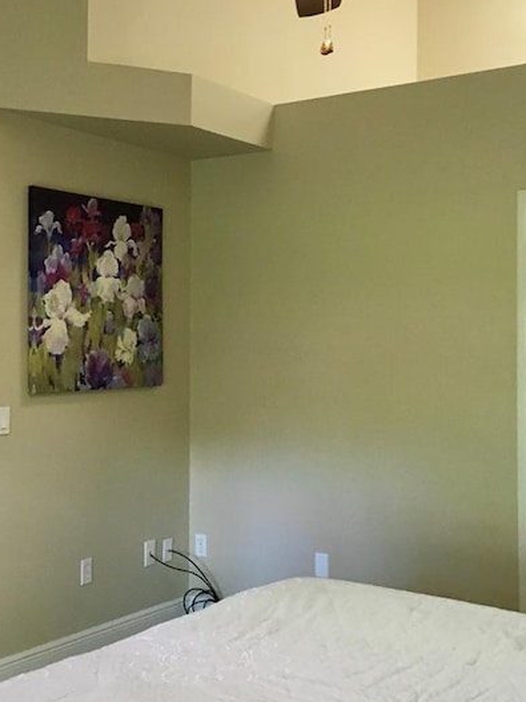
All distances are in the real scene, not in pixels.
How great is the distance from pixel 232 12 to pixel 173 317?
1.54m

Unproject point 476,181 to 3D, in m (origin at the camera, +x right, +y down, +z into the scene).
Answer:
(0.90, -0.72, 3.75)

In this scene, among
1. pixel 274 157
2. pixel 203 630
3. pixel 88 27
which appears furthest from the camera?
pixel 274 157

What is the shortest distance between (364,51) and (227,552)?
280cm

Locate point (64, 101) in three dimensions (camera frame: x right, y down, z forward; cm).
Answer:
(-82, -103, 356)

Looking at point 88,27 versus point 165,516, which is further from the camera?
point 165,516

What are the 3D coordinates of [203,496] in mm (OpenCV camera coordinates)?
(-313, 751, 4554)

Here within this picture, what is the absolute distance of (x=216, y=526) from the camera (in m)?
4.50

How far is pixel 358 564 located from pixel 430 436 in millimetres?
697

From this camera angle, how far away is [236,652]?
2.15m

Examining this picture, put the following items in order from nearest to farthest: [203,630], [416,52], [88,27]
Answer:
[203,630]
[88,27]
[416,52]

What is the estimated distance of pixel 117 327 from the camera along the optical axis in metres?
4.11

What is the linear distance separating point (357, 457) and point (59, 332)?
1468 mm

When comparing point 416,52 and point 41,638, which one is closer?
point 41,638

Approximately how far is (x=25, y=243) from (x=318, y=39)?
2031mm

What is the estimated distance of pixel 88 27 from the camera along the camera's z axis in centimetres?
360

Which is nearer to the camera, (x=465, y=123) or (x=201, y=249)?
(x=465, y=123)

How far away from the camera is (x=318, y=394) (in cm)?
418

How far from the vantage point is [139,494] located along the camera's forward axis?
169 inches

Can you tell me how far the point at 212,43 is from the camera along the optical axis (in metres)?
4.17

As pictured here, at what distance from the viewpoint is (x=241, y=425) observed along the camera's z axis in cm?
443

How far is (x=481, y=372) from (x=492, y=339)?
0.15m

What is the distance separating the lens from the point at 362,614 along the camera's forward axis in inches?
96.7
